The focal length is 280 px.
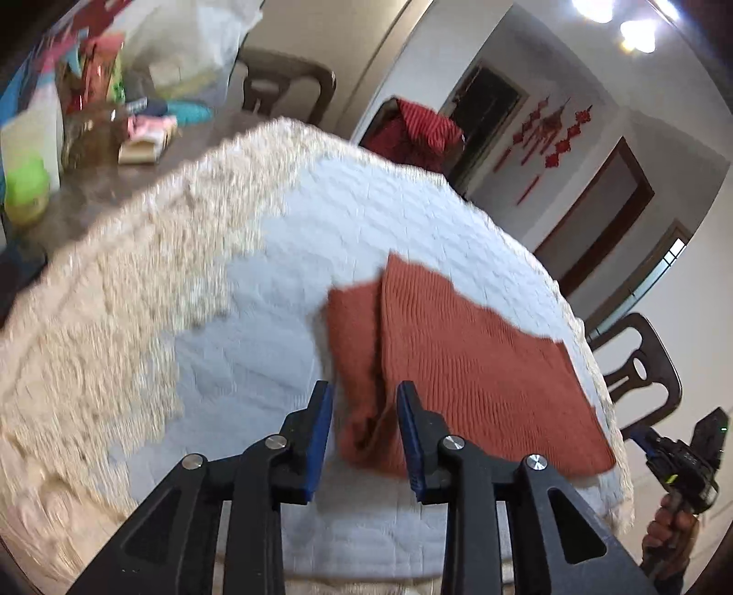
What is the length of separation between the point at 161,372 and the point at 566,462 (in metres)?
0.32

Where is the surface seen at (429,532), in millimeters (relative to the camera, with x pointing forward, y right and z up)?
(126, 39, -128)

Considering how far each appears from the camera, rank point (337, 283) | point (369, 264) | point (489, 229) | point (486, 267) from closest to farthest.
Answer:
point (337, 283)
point (369, 264)
point (486, 267)
point (489, 229)

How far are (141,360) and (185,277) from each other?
0.229 ft

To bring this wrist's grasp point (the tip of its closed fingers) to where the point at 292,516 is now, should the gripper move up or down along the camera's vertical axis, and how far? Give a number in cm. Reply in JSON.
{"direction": "down", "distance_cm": 6.2}

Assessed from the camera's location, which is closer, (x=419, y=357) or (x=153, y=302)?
(x=153, y=302)

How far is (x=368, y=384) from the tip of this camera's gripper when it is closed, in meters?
0.04

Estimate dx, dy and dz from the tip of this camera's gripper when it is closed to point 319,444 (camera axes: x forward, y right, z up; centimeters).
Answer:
(-4.8, -1.3, -0.6)

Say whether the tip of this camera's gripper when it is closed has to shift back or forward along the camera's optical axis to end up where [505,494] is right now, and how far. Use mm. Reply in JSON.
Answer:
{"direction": "back", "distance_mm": 68}

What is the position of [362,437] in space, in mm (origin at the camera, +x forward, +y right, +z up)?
(144, 0, -67)

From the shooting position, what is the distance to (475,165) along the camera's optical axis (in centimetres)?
304.7

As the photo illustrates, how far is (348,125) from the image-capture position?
3.109 feet

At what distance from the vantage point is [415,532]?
0.12 meters

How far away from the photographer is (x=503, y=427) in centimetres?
18.3

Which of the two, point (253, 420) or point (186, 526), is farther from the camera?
point (253, 420)

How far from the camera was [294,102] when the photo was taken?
0.64 m

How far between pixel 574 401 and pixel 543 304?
25.9cm

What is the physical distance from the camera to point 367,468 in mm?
141

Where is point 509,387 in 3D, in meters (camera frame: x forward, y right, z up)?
(0.218, 0.129, -0.063)

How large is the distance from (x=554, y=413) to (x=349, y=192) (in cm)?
36.9

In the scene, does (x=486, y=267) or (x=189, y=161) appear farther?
(x=486, y=267)

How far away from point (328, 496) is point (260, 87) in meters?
0.92

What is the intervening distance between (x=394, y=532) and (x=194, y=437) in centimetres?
11.6

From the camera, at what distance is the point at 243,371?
0.14 m

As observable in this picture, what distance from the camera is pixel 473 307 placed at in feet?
0.95

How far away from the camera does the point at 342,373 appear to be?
0.17 m

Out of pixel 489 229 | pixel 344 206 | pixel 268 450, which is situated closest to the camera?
pixel 268 450
